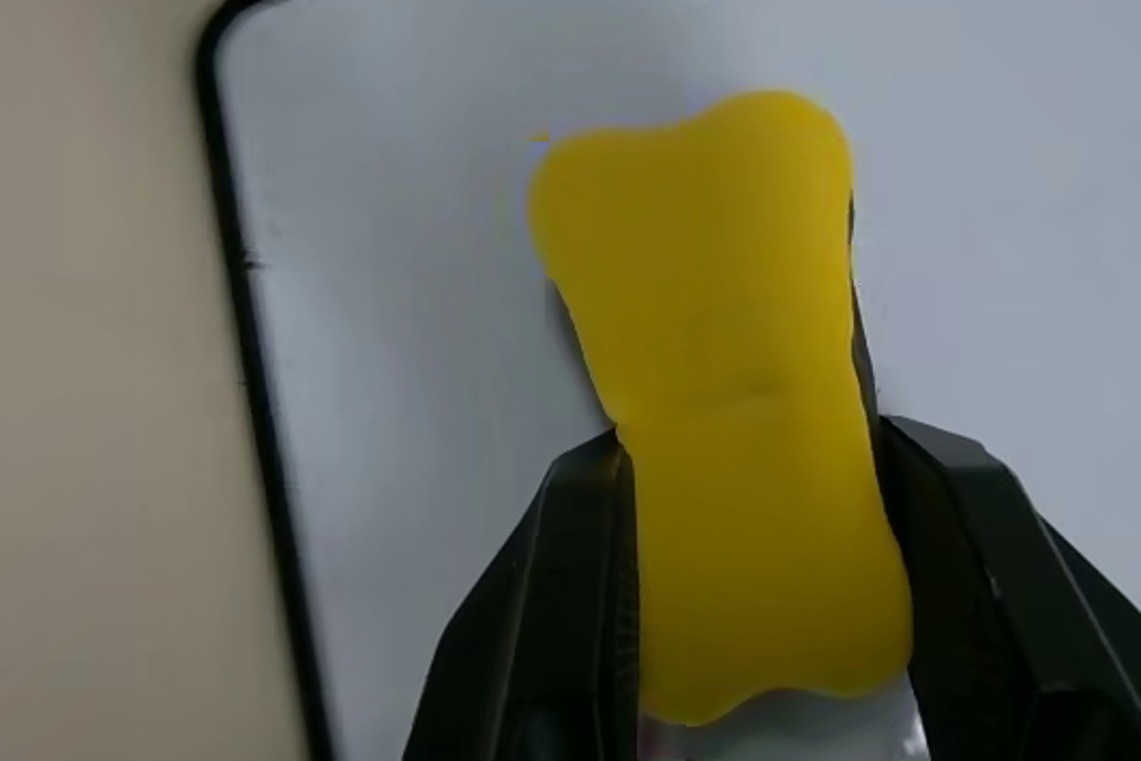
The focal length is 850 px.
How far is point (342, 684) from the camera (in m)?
0.110
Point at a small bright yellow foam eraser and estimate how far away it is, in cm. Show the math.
Pixel: (721, 416)
Edge pixels: (676, 123), (789, 688)
Apparent size = √((789 − 676)² + (688 − 123)²) = 576 px
Real size ≈ 6.0 cm
Distance = focal length × real size ÷ apparent size = 850 × 6.0 ÷ 576 = 8.9 cm
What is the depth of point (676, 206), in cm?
9.1
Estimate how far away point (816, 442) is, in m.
0.086
